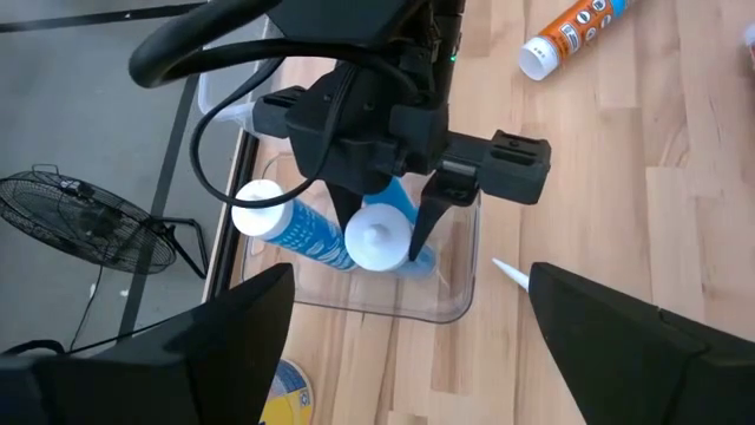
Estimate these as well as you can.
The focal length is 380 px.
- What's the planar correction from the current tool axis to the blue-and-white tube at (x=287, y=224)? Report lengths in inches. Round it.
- 3 inches to the left; 2 inches down
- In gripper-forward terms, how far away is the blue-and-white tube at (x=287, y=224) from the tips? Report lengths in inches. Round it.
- 8 inches
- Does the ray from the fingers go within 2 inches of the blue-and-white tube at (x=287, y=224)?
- No
